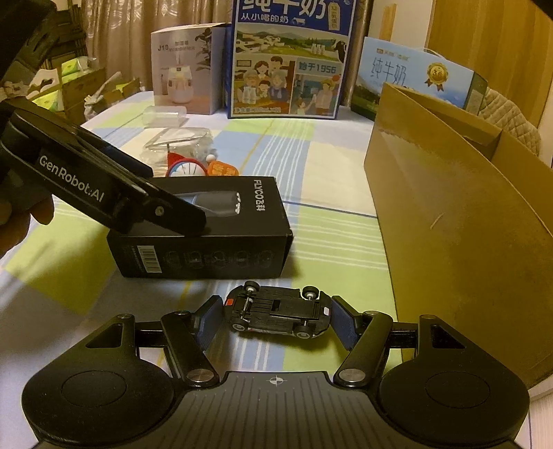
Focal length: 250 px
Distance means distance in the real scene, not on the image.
The straight-line distance between pixel (x=442, y=234) and pixel (x=448, y=162) is 0.04 meters.
The camera is separated from pixel (x=405, y=172) by 0.19 meters.
Pixel (x=345, y=170) is at a depth of 0.33 meters.
The distance from the camera to pixel (x=442, y=234) is 0.12 meters.
Relative to the camera, pixel (x=314, y=208) sits at a depth of 0.26 meters.
